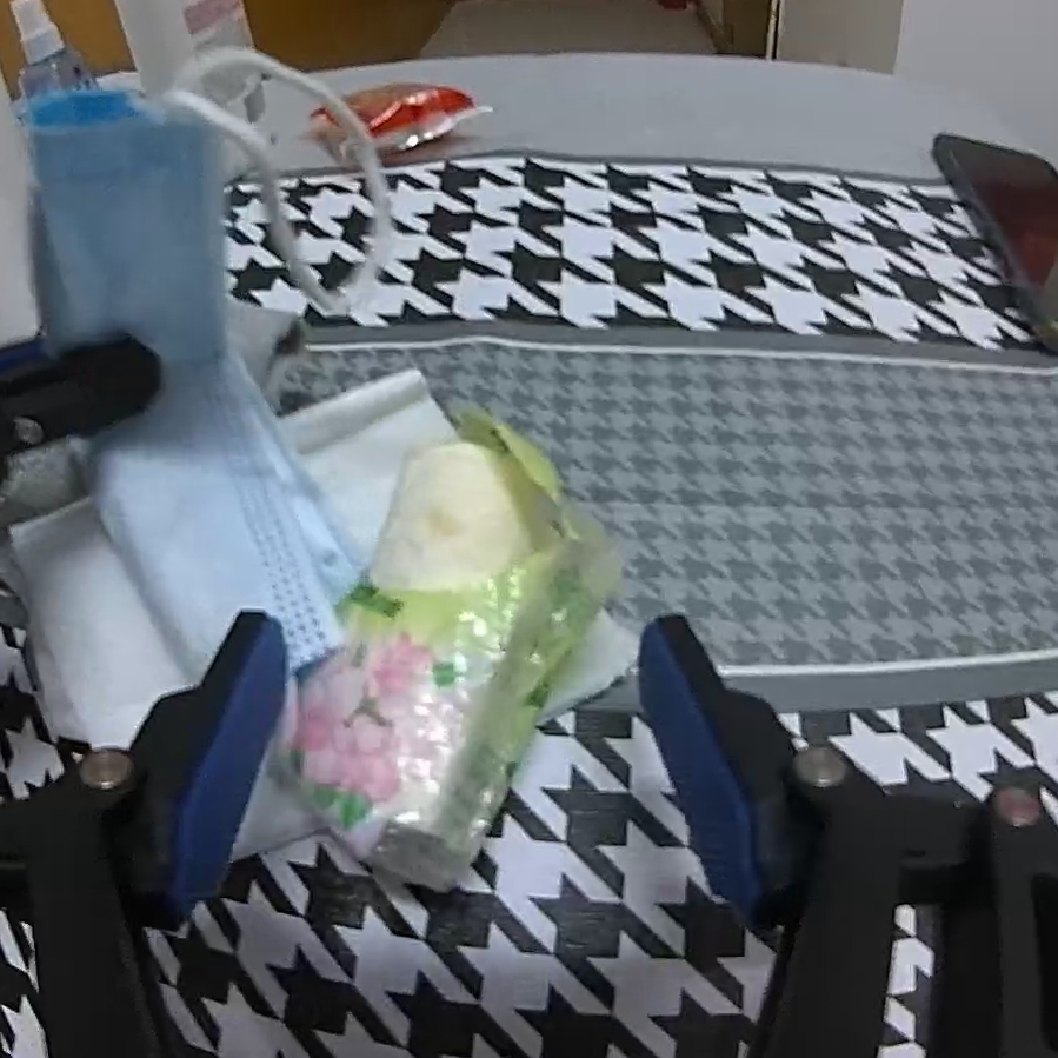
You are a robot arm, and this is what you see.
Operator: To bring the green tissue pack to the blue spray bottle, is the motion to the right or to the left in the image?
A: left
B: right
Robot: A
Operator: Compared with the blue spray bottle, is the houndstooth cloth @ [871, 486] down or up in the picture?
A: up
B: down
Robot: B
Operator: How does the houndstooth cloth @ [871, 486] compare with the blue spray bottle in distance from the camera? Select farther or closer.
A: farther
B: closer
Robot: B
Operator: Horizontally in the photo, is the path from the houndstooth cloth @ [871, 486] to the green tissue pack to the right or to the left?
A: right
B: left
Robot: B
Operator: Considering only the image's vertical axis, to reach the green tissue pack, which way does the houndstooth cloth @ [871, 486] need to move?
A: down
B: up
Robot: A
